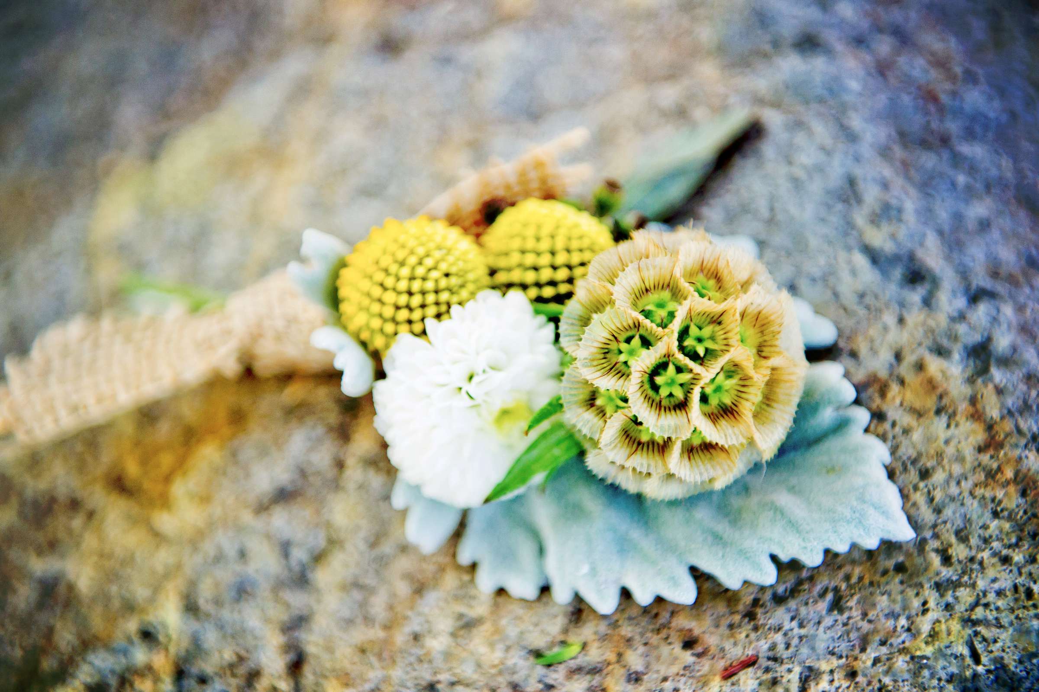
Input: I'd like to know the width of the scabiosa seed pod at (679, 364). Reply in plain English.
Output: 0.04m, roughly.
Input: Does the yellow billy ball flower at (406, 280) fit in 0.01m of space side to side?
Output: No.
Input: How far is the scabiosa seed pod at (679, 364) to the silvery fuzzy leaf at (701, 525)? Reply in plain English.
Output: Close to 0.03m.
